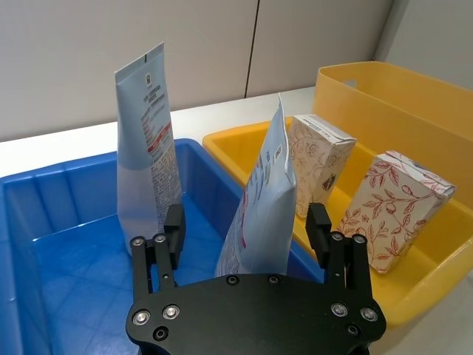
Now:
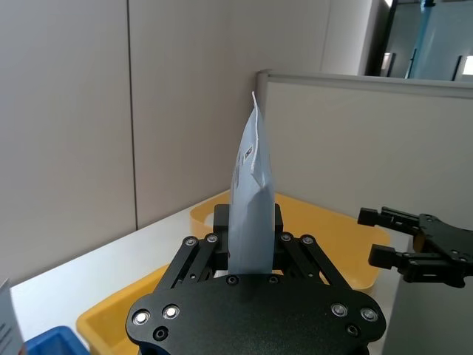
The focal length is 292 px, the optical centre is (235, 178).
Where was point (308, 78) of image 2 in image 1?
out of view
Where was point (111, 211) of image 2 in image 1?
[226, 69]
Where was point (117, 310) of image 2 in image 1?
[237, 144]
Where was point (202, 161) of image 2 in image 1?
[323, 37]
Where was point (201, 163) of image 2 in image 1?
[322, 38]
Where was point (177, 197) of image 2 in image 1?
[289, 74]
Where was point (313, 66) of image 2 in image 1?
out of view
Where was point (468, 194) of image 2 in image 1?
out of view
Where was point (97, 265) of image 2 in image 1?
[208, 117]
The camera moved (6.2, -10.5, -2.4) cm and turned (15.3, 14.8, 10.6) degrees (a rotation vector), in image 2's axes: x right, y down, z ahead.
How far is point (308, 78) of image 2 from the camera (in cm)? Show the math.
Match in image 1: out of view, so can't triangulate
Estimated depth ≈ 77.4 cm
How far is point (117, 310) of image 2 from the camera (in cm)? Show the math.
Match in image 1: (237, 144)
Lens distortion: small
Corrected for the turn = (237, 144) rotated by (-15.3, -14.8, -10.6) degrees = (161, 230)
Shift in y = 230 - 310 = -80 px
Pixels from centre = 230 - 178 = 52 px
Depth = (focal length · move down - pixels from centre · move ahead) / shift = (292 · (-10.5) - 52 · (-2.4)) / (-80) = (-3066 - (-124.8)) / (-80) = -2941.2 / (-80) = 36.8 cm
